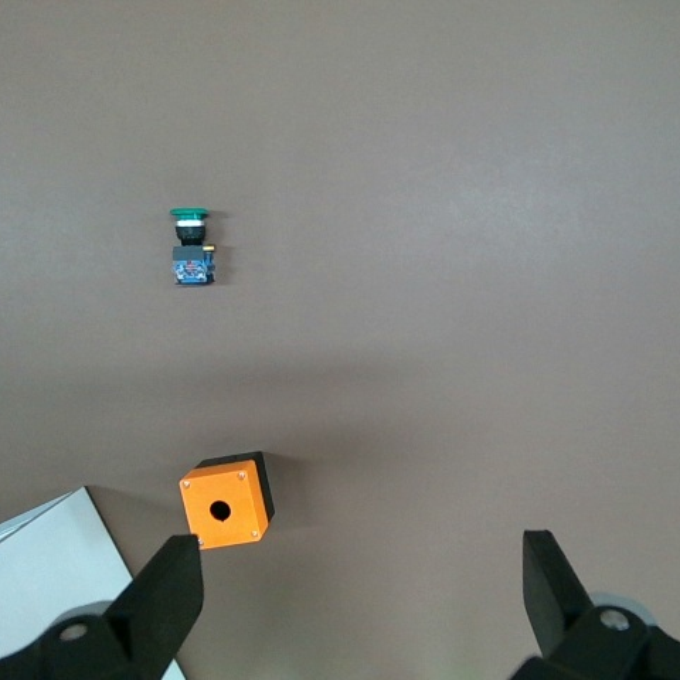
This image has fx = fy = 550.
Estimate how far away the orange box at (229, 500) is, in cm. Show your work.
True span ≈ 8.6 cm
Opposite edges: (186, 510), (269, 492)
Apparent span = √((269 - 186)² + (510 - 492)²) = 85 px
Depth = focal length · true span / apparent span = 550 · 8.6 / 85 = 55.6 cm
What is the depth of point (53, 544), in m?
0.545
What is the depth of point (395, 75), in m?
0.567
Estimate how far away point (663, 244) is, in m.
0.585
